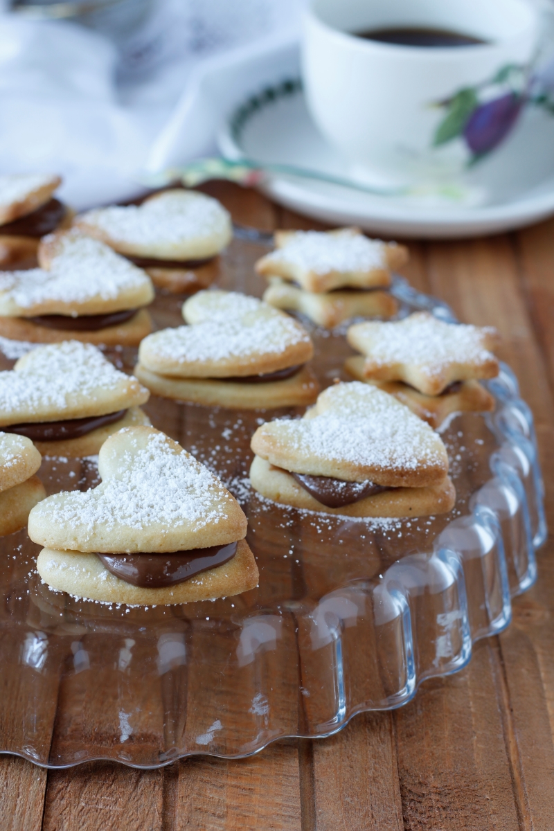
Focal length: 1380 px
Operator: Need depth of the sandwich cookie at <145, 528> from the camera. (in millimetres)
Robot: 349
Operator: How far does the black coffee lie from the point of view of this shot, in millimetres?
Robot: 578
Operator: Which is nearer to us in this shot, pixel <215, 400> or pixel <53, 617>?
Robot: pixel <53, 617>
